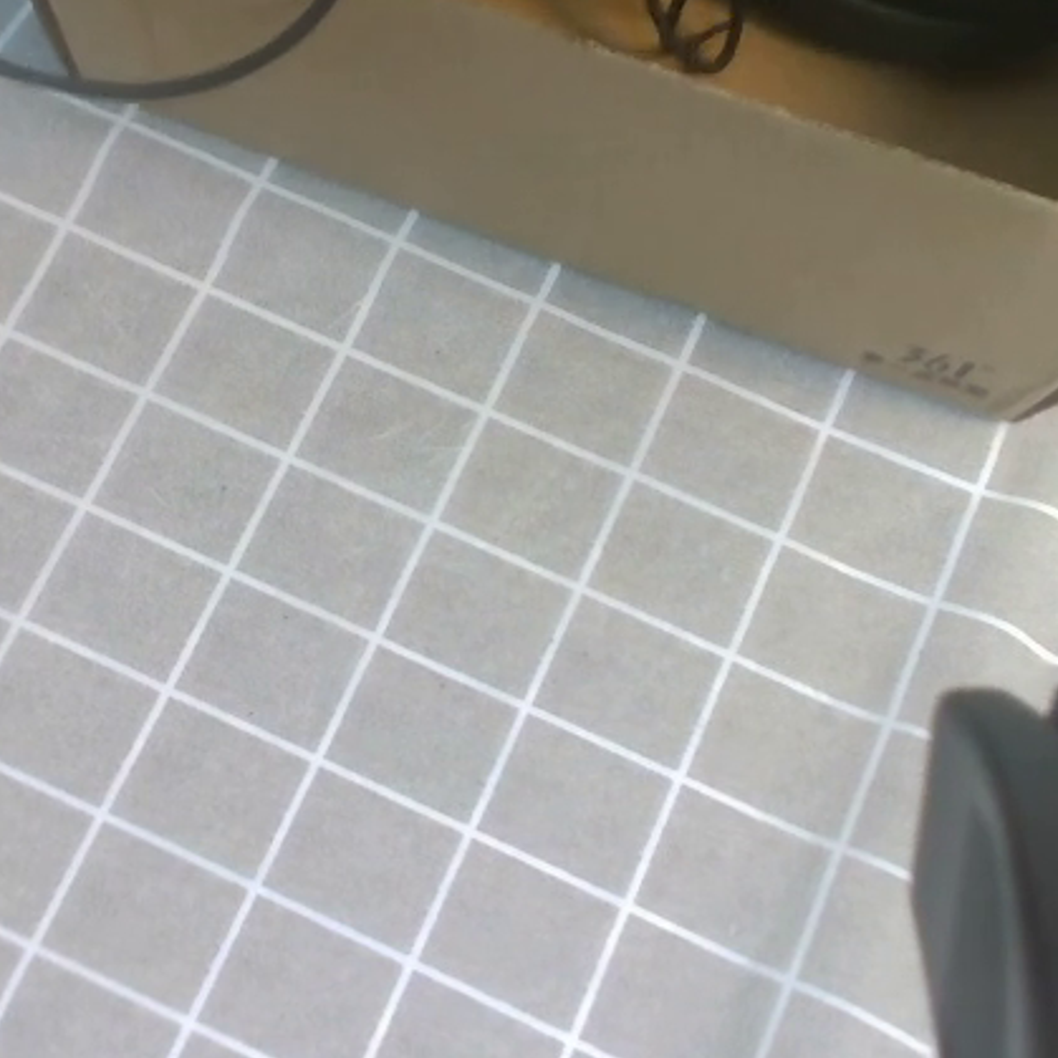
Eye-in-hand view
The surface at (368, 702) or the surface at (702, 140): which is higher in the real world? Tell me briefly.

The one that's higher is the surface at (702, 140).

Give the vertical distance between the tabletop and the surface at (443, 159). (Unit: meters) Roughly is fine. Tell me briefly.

Relative to the tabletop, the height of the surface at (443, 159) is 0.05 m.

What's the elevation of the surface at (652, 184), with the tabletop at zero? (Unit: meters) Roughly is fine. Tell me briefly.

Relative to the tabletop, the height of the surface at (652, 184) is 0.08 m.

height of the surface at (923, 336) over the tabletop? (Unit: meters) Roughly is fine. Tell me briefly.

Relative to the tabletop, the height of the surface at (923, 336) is 0.04 m.

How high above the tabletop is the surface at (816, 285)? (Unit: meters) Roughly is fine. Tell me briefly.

Measured up from the tabletop, the surface at (816, 285) is at 0.05 m.

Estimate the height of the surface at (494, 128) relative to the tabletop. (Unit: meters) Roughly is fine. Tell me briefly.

Measured up from the tabletop, the surface at (494, 128) is at 0.07 m.

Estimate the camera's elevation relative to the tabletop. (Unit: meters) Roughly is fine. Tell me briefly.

The lens's height over the tabletop is 0.44 m.

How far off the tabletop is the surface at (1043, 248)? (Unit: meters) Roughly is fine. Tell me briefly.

Relative to the tabletop, the height of the surface at (1043, 248) is 0.11 m.

